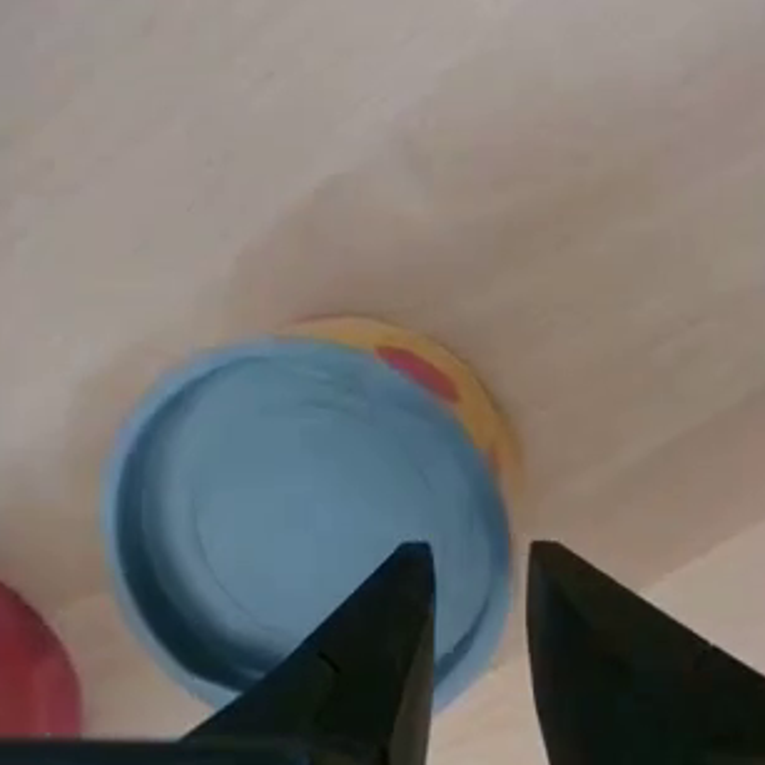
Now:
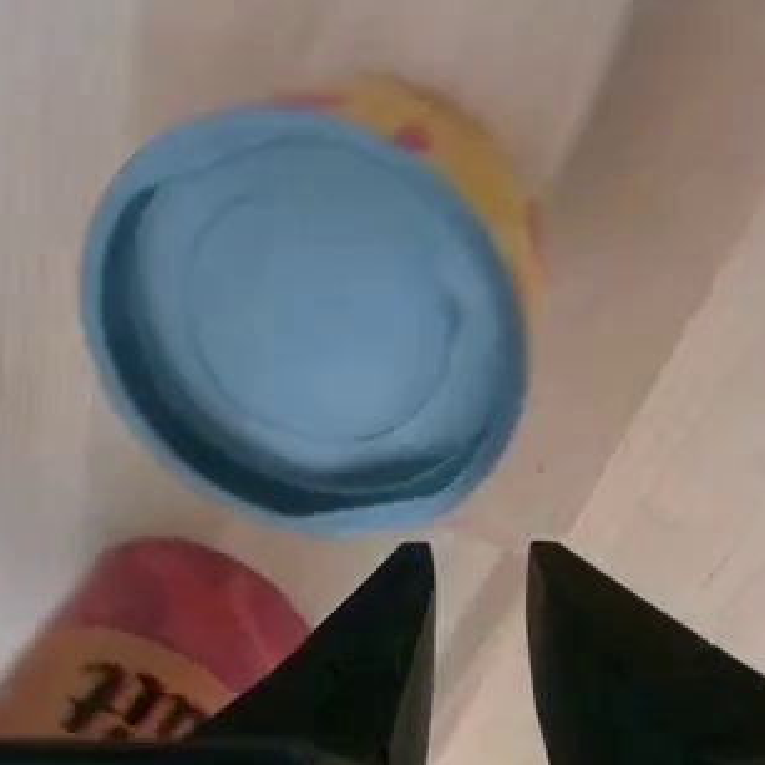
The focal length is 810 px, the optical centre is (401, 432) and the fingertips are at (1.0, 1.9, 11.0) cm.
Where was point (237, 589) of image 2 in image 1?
[45, 666]
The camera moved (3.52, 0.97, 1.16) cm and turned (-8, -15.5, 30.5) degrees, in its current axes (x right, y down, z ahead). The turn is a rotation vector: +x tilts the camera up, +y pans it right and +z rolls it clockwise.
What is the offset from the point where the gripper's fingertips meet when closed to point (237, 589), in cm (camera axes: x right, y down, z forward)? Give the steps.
In image 1: (45, 666)
Lens distortion: small
With the camera's turn undone = (45, 666) rotated by (8, 15.5, -30.5) degrees = (404, 621)
Shift in x = 404 - 237 = 167 px
Pixels from centre = 404 - 401 = 3 px
Depth = (focal length × move right - pixels from centre × move ahead) / shift = (810 × 3.52 - 3 × 1.16) / 167 = (2851.2 - 3.48) / 167 = 2847.72 / 167 = 17.1 cm
Right of the camera = (x - centre x) × depth / focal length = (237 - 401) × 17.1 / 810 = -3.5 cm
Down from the camera = (y - centre y) × depth / focal length = (589 - 432) × 17.1 / 810 = 3.3 cm
Offset = (right, down, depth) - fingertips = (-3.5, 3.3, 17.1) - (1.0, 1.9, 11.0) = (-4.5, 1.4, 6.1) cm
Would the fingertips close on that exact spot? no
